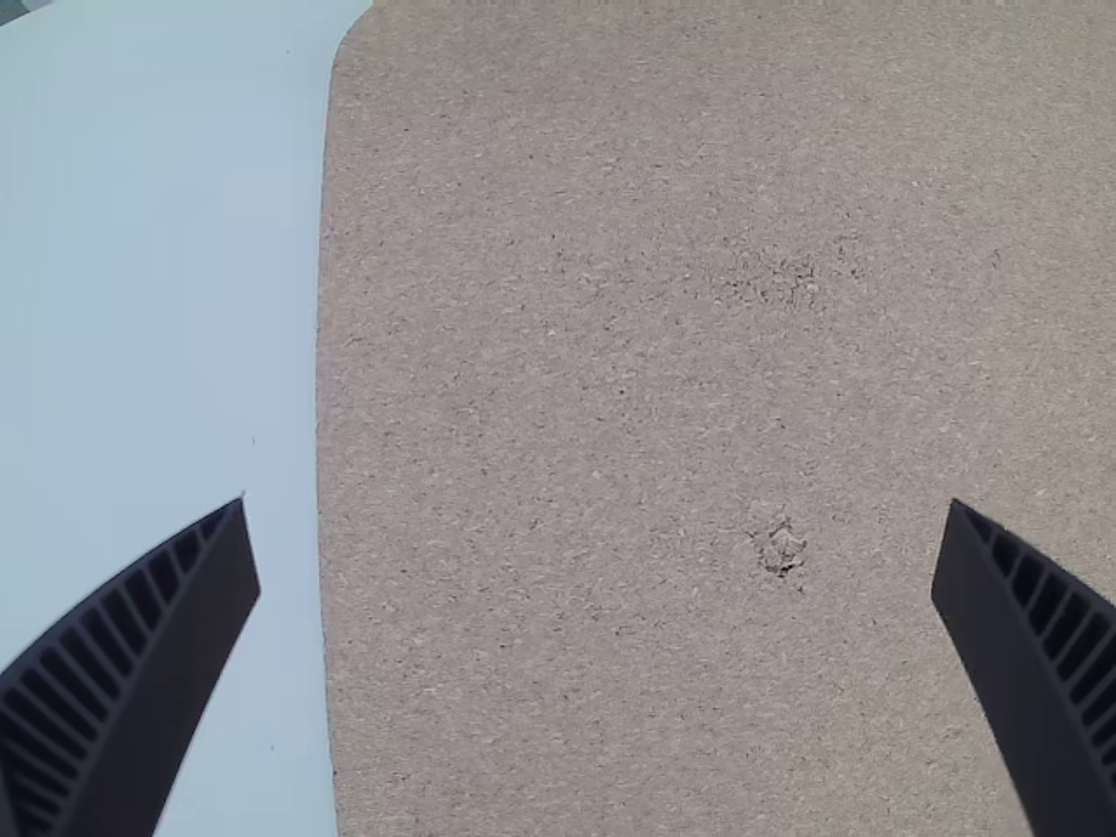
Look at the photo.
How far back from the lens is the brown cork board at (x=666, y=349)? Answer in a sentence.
The brown cork board at (x=666, y=349) has a depth from the camera of 249 millimetres.
